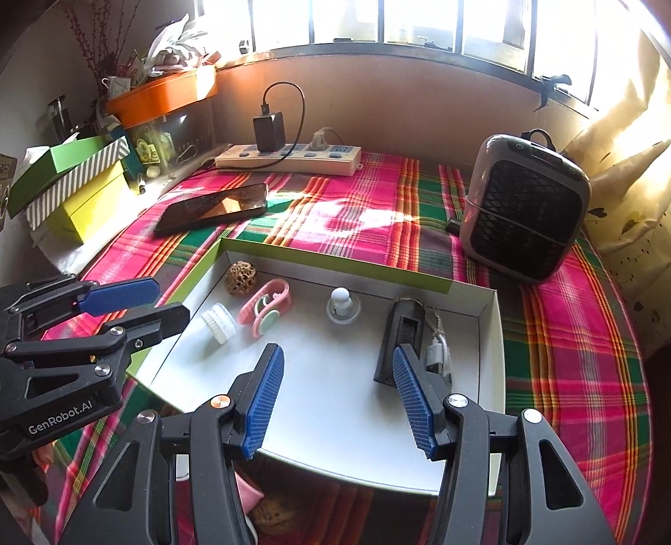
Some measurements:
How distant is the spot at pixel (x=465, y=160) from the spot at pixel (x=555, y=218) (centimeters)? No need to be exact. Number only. 32
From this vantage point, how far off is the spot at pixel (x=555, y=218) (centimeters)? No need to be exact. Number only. 17
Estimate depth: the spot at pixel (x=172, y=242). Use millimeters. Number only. 285
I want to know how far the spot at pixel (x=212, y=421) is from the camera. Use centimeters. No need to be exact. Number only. 6
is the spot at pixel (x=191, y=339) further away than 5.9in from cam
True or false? True
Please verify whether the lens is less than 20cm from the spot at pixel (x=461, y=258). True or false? False
